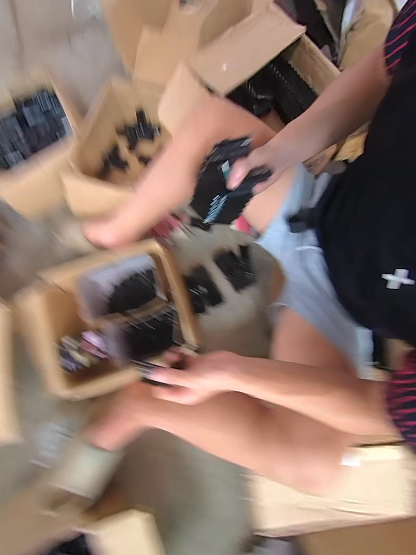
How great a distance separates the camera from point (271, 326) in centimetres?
58.5

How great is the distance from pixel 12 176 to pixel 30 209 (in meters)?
0.105

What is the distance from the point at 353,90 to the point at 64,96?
809mm

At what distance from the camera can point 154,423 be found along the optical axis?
48.2 cm

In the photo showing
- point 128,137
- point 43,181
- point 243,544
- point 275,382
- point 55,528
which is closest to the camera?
point 275,382

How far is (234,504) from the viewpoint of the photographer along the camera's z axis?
0.533m

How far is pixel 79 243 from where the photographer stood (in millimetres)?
633

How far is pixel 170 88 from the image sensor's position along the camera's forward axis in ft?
1.755

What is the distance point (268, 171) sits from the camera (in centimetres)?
30.3

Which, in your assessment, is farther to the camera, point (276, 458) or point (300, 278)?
point (300, 278)

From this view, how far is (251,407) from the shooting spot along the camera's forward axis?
40.8 cm

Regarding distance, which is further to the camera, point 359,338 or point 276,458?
point 359,338

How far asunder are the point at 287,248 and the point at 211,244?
25.0cm

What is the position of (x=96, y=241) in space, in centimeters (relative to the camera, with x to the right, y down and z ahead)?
(-31.7, -10.2, 62.0)

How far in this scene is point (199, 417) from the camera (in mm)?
443

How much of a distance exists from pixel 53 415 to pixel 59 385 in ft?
0.399

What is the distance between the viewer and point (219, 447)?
417mm

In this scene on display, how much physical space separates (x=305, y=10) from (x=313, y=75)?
2.220 feet

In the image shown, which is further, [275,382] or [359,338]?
[359,338]

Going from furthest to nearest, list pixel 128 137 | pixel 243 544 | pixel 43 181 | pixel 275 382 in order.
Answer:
pixel 128 137 → pixel 43 181 → pixel 243 544 → pixel 275 382

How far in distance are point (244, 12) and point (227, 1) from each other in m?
0.080

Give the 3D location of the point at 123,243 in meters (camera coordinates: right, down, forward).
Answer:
(-0.227, -0.092, 0.584)

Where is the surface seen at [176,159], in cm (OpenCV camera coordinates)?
(-7.2, -26.9, 49.6)
